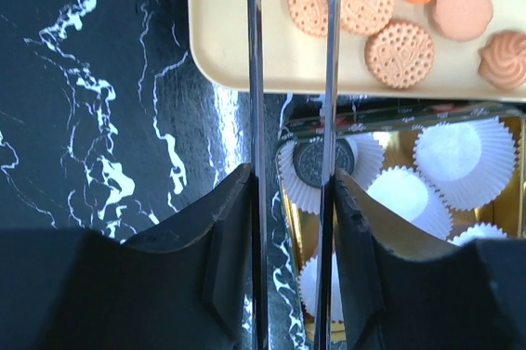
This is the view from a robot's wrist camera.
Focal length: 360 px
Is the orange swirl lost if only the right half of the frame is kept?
no
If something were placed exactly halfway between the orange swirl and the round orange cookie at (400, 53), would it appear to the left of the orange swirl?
yes
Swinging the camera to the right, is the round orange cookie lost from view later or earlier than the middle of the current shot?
later
